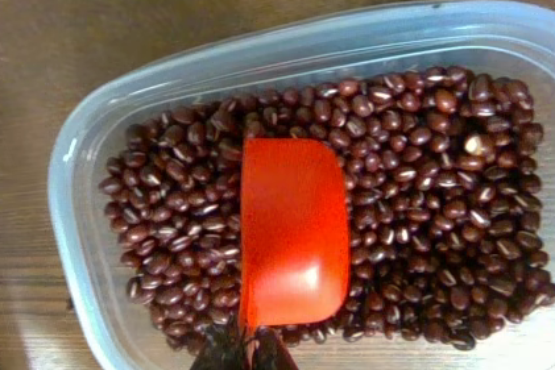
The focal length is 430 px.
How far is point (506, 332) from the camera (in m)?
0.18
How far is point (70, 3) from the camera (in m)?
0.20
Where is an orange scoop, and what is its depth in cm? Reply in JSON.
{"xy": [295, 228], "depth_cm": 10.4}
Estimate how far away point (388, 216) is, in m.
0.15
